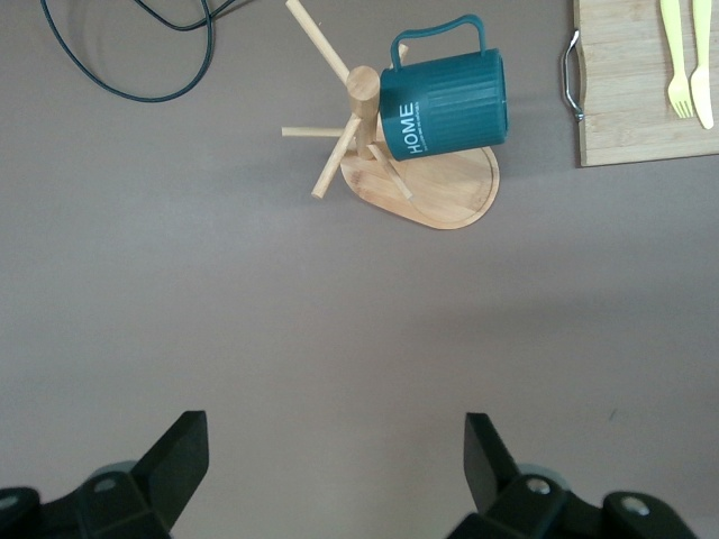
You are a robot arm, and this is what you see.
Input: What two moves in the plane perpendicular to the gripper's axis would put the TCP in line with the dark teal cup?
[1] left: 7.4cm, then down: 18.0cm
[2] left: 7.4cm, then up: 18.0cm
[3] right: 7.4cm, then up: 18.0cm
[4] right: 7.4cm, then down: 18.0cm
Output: [3] right: 7.4cm, then up: 18.0cm
